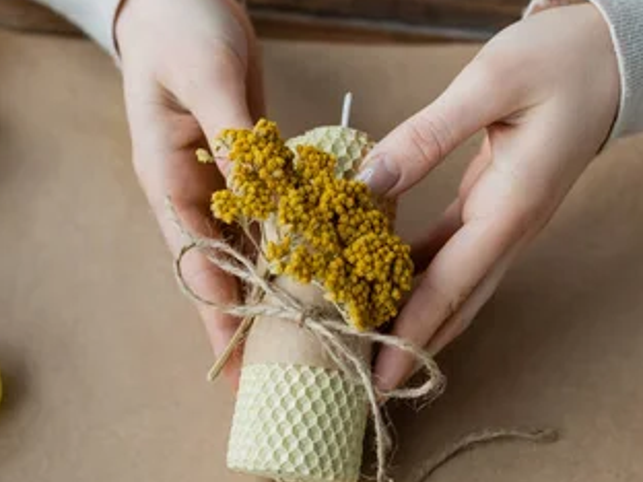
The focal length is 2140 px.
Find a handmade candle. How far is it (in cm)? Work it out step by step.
Position in the image: (312, 303)
Opposite edges: (312, 130), (312, 480)
Apparent span = 480 - 130 = 350 px
True span: about 12.3 cm
Distance from the camera = focal length * true span / apparent span = 2140 * 12.3 / 350 = 75.2 cm
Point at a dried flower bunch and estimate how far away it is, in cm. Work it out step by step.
Position in the image: (314, 223)
Opposite edges: (221, 134), (400, 303)
Apparent span = sqrt((400 - 221)^2 + (303 - 134)^2) = 246 px
True span: about 8.4 cm
Distance from the camera = focal length * true span / apparent span = 2140 * 8.4 / 246 = 73.1 cm
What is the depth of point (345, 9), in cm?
93.0
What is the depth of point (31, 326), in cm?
83.9
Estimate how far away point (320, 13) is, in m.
0.93
